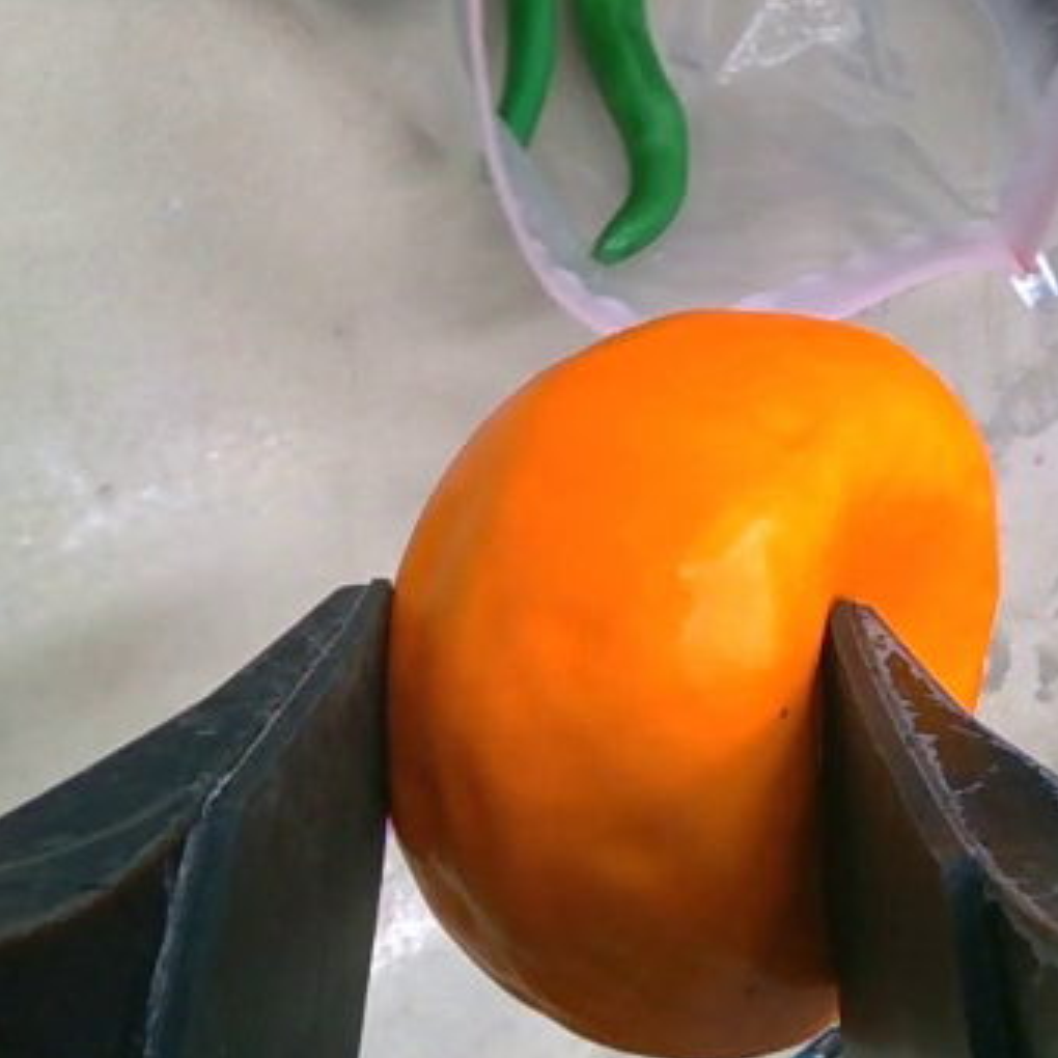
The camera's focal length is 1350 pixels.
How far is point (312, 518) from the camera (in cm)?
28.9
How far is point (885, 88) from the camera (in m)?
0.427
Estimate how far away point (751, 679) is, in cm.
12.1
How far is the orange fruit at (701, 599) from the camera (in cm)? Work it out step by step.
Physical size ≈ 7.6 cm
Opposite edges: (521, 997), (829, 320)
Size in pixels = √((829 − 521)² + (997 − 320)²) = 744 px
Distance = focal length × physical size ÷ size in pixels = 1350 × 7.6 ÷ 744 = 13.8 cm
